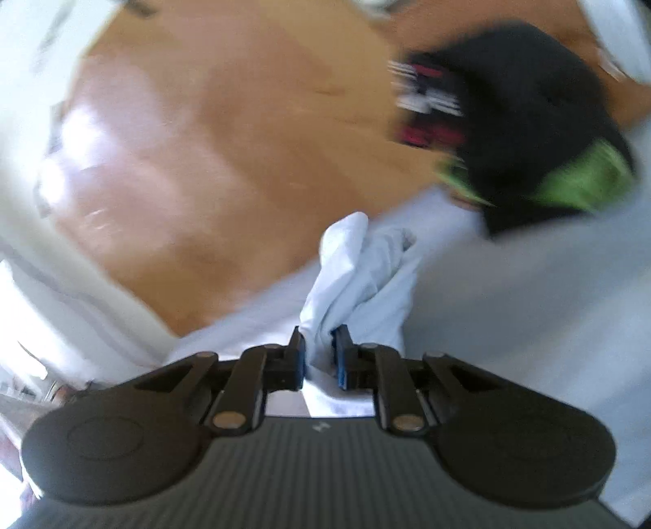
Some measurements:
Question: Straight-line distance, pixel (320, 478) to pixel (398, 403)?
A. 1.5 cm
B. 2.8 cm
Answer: B.

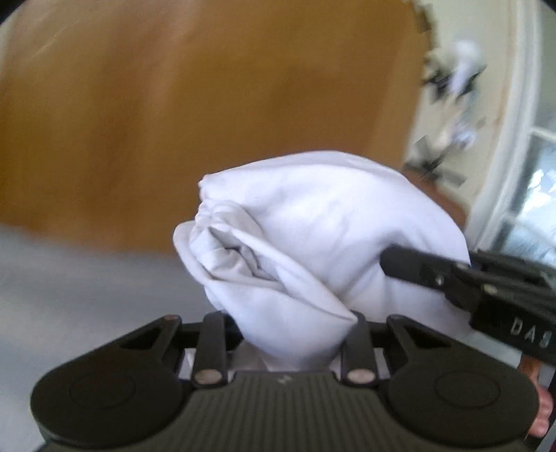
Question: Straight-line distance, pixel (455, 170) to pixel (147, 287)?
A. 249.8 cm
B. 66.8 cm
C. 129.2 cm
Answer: B.

